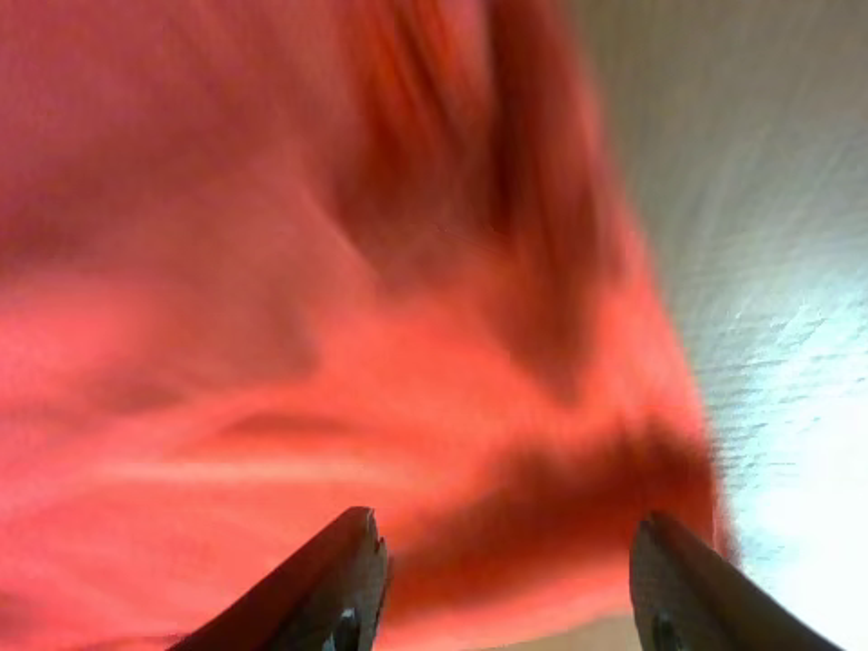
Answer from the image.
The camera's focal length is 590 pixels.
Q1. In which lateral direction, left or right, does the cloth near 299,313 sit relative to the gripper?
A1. Left, no doubt.

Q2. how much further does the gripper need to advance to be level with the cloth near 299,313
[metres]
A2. About 0.034m along the axis.

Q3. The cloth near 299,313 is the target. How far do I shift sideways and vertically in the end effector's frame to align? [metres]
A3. The gripper should go 0.040m to the left and 0.025m up.

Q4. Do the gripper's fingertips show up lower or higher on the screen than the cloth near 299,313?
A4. In the picture, the gripper's fingertips appear lower than the cloth near 299,313.

